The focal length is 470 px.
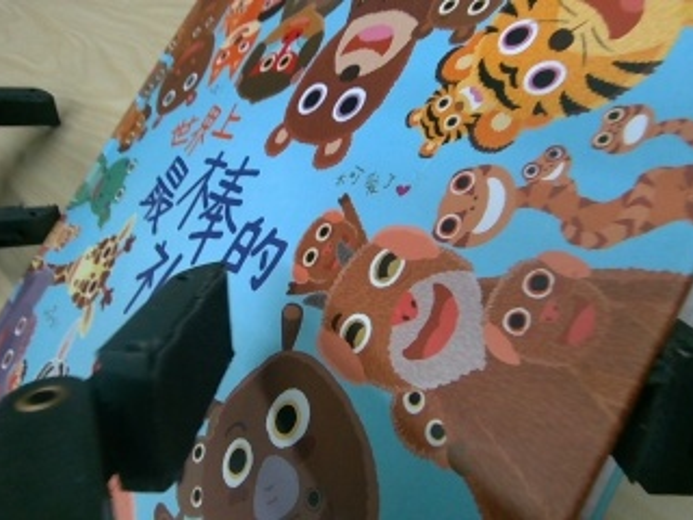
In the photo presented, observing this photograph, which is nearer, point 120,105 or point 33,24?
point 120,105

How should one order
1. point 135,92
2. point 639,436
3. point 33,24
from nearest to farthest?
point 639,436
point 135,92
point 33,24

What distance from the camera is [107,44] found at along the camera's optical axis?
0.300m

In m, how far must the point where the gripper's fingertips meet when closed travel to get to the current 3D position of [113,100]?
0.240

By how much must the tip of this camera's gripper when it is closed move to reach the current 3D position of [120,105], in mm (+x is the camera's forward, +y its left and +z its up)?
(159, 140, 96)

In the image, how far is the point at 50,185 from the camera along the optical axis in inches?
10.91

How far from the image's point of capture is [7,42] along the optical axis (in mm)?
375

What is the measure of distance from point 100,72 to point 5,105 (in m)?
0.057

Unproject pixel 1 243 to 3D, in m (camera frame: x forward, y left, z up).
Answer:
(0.248, 0.183, 0.009)

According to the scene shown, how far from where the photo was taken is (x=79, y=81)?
30.0cm

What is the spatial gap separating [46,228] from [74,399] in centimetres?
22.8

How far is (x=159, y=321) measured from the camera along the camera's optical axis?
0.259 ft

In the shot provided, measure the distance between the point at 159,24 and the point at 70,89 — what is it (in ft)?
0.252

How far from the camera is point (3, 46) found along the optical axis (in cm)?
37.7

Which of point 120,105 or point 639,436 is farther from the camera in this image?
point 120,105

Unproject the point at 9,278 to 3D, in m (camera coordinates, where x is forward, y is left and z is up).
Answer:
(0.263, 0.189, -0.010)

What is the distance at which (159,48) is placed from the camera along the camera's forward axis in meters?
0.271

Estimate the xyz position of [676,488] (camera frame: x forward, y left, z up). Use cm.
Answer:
(7.2, -5.1, -3.5)

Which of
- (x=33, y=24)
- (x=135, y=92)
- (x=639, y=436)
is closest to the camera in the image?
(x=639, y=436)

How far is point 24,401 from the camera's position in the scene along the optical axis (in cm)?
6.5

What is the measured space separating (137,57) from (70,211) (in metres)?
0.104

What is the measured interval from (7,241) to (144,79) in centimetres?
11.5

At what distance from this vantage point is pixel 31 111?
28.4 cm

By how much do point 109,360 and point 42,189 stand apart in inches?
10.32

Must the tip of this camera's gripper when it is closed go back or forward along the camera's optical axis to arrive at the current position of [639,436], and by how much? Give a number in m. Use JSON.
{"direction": "back", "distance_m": 0.042}
